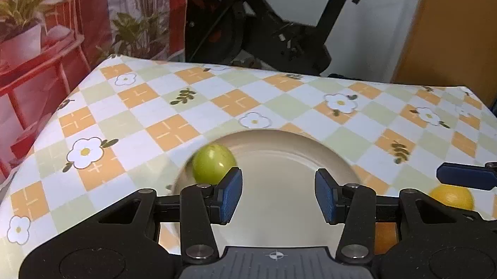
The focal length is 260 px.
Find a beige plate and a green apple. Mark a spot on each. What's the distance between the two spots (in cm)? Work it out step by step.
Beige plate: pixel (277, 214), depth: about 24.8 cm
Green apple: pixel (212, 161), depth: about 23.8 cm
Gap across the image: about 8.2 cm
Depth gap = 24.8 - 23.8 = 1.0 cm
Distance = sqrt(gap across the image^2 + depth gap^2) = sqrt(8.2^2 + 1.0^2) = 8.3 cm
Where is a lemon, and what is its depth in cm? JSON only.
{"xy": [455, 196], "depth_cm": 22.5}
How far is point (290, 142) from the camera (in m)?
0.31
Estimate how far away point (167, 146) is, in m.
0.30
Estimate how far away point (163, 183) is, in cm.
25.9
